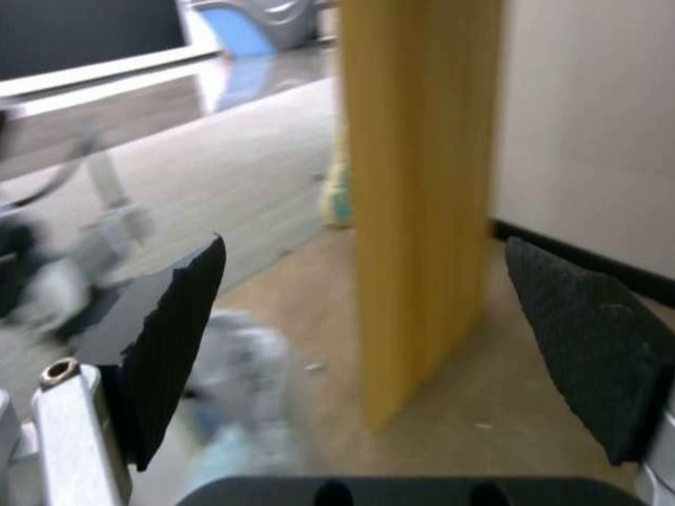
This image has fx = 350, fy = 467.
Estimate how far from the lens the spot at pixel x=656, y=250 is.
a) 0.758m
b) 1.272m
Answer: a) 0.758m
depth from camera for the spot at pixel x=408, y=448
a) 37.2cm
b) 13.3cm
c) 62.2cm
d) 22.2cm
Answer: c) 62.2cm
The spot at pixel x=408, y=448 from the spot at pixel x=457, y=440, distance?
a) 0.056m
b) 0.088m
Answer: b) 0.088m
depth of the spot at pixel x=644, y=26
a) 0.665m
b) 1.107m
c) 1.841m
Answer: a) 0.665m
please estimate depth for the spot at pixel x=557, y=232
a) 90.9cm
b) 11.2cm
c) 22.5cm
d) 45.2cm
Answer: a) 90.9cm
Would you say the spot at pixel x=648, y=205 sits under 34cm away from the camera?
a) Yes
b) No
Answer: b) No
